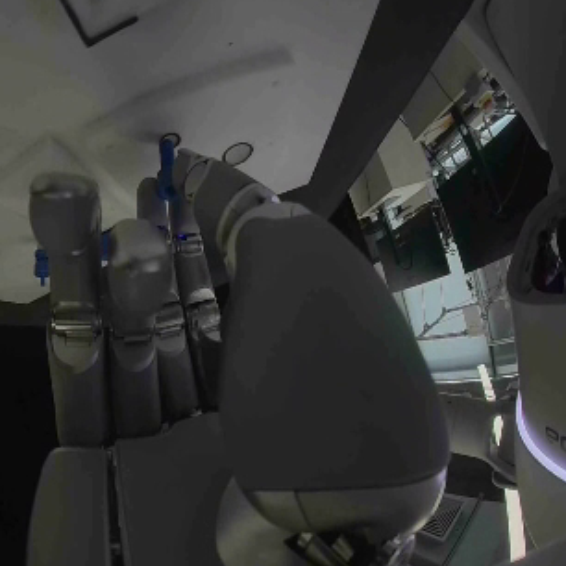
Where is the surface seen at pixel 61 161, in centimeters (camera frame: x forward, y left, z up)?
(9.1, 11.6, 5.1)

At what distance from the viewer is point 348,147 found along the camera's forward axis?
24.0cm

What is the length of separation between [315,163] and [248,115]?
0.12m

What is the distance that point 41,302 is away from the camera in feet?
0.78

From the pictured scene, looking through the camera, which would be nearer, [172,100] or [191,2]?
[191,2]

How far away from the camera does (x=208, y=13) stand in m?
0.07

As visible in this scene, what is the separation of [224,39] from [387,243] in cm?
185.9

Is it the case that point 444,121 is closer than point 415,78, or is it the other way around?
point 415,78

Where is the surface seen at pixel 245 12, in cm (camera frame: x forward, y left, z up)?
(7.8, 1.2, 9.0)

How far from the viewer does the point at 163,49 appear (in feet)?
0.25

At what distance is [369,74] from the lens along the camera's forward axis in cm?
14.9

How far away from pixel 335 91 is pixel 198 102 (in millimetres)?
97

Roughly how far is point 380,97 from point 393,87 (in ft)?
0.04

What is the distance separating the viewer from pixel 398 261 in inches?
64.68

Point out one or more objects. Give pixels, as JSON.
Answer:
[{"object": "slim blue pin", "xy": [169, 165]}]

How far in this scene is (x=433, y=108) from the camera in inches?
31.80

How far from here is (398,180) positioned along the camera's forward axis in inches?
56.05

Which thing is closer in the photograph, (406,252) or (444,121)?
(444,121)
